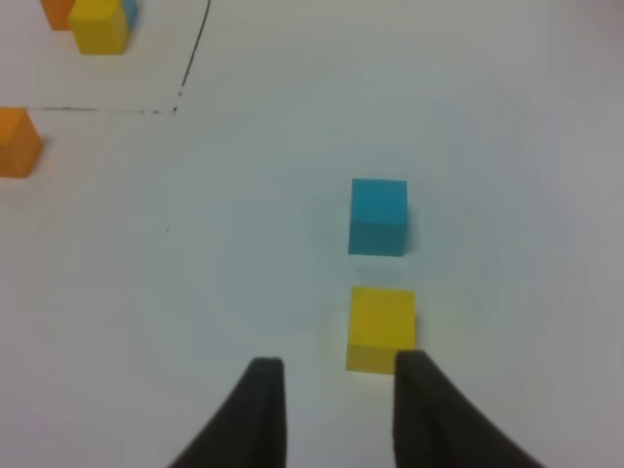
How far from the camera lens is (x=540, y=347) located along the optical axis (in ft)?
1.238

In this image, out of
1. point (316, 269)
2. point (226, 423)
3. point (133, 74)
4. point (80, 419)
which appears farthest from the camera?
point (133, 74)

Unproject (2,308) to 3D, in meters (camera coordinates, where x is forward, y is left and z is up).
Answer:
(0.395, 0.205, -0.049)

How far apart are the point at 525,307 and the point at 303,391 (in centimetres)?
15.7

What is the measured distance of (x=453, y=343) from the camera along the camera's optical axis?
0.379 m

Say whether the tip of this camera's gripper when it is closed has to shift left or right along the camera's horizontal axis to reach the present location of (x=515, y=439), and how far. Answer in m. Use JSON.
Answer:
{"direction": "right", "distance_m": 0.112}

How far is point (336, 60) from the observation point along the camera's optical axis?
1.857 feet

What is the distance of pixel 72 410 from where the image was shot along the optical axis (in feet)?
1.150

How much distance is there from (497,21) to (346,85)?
18.7cm

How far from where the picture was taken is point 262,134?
50.3 cm

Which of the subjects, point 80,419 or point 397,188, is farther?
point 397,188

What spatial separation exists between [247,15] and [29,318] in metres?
0.376

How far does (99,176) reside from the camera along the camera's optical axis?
470 millimetres

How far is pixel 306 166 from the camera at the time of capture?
1.571 ft

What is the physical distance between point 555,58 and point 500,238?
9.38 inches

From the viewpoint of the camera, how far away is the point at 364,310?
0.361 meters

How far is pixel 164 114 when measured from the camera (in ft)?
1.697

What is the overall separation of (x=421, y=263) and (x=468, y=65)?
0.239m

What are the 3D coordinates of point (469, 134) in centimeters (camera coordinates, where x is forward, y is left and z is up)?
(50.2, -13.1, 8.5)

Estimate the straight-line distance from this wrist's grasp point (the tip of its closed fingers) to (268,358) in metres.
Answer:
0.253

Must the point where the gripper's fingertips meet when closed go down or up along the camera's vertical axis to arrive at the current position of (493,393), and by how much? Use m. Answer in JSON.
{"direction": "down", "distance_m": 0.065}

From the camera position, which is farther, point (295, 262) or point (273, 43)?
point (273, 43)

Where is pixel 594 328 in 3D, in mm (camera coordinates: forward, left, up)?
(386, -180, -60)

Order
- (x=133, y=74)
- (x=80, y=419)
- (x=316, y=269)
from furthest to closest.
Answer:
(x=133, y=74) → (x=316, y=269) → (x=80, y=419)

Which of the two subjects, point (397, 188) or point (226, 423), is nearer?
point (226, 423)

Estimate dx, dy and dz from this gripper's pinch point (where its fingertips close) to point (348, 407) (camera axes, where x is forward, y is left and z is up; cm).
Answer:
(23.2, -1.8, -7.2)

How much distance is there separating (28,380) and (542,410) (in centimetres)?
30.7
